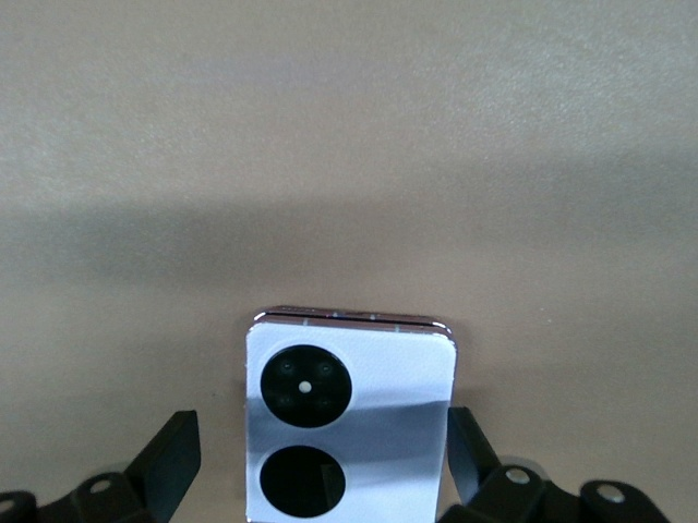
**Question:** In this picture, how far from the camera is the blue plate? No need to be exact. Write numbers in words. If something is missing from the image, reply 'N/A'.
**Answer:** N/A

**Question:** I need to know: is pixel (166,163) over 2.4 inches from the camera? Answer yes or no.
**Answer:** yes

